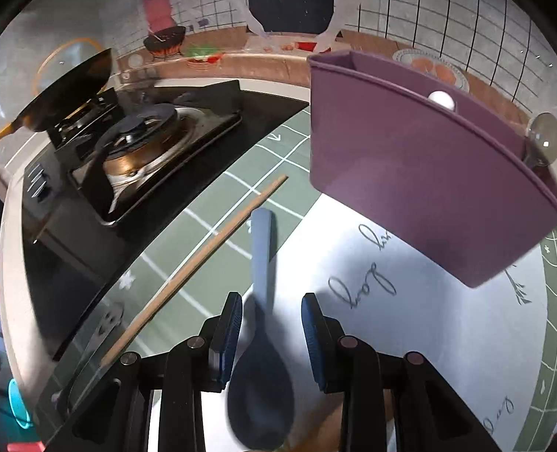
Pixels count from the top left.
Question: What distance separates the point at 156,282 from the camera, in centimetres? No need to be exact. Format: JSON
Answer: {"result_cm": 14}

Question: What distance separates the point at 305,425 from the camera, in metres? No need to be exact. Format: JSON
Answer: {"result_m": 0.09}

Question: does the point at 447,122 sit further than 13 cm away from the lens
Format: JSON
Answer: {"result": false}

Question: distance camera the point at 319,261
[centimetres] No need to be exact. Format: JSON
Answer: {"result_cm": 15}

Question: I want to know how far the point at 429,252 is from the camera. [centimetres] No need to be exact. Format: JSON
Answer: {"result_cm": 14}

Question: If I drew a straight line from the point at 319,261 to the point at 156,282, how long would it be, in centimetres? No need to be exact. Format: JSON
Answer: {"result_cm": 11}

